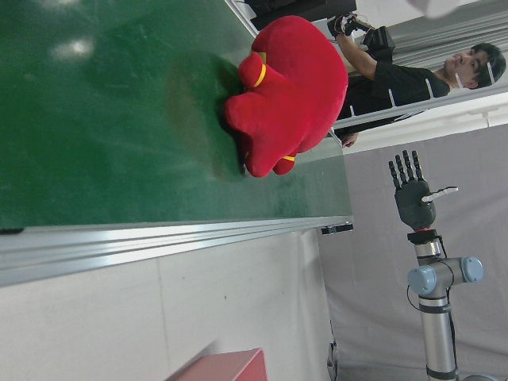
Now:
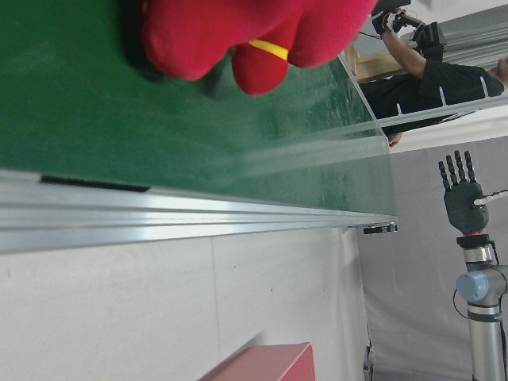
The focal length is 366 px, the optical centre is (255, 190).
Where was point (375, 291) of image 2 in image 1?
[337, 289]
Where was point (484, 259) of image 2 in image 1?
[433, 253]
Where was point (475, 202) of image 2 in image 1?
[423, 199]
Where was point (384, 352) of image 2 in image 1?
[347, 347]
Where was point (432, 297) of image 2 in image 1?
[390, 291]
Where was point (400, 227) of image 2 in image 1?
[356, 225]
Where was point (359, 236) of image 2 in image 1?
[318, 236]
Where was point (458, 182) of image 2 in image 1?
[407, 181]
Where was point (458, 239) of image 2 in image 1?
[409, 235]
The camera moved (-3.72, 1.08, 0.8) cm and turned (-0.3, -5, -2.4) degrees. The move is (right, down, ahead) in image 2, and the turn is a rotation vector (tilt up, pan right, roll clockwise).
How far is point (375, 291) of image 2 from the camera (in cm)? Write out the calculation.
Same point in image 1: (337, 289)
Lens distortion: small
Without the rotation = (337, 289) rotated by (0.3, 5, 2.4) degrees = (367, 293)
Shift in x = 367 - 375 = -8 px, too small to triangulate
Depth: about 157.4 cm
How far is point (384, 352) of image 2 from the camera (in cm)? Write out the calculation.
Same point in image 1: (347, 347)
Lens distortion: small
Without the rotation = (347, 347) rotated by (0.3, 5, 2.4) degrees = (375, 353)
Shift in x = 375 - 384 = -9 px, too small to triangulate
Depth: about 154.5 cm
